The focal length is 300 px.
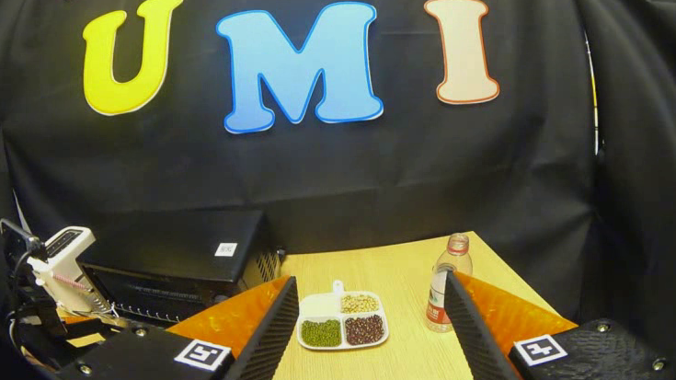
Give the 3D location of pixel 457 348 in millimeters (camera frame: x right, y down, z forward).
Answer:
(182, 300, 387)

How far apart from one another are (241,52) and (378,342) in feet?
2.11

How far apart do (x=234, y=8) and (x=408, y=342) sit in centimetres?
77.5

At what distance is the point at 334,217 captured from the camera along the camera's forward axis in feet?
2.16

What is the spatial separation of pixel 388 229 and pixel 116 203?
705 mm

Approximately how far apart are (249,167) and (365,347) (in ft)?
1.48

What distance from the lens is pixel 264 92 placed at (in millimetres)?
538

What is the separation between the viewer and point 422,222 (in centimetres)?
67.5

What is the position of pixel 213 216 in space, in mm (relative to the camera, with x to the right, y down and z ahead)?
(-241, 63, 535)

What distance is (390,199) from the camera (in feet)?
2.12

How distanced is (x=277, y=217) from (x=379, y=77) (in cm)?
40.3

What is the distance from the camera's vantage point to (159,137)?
561 millimetres

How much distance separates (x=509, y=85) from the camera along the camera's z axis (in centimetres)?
54.0

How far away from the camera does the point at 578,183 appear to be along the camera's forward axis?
1.915 ft

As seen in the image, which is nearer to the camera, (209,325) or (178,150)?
(209,325)

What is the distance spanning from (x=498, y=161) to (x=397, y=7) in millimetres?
455

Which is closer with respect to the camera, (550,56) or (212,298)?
(212,298)

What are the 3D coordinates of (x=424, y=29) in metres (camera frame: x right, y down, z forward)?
(0.171, -0.366, 0.495)

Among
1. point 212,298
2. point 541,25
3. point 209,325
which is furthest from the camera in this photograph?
point 541,25

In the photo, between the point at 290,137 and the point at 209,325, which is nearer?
the point at 209,325

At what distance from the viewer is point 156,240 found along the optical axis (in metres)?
0.45

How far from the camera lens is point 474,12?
1.550 ft

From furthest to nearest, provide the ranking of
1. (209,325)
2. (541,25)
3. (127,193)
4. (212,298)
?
(127,193)
(541,25)
(212,298)
(209,325)
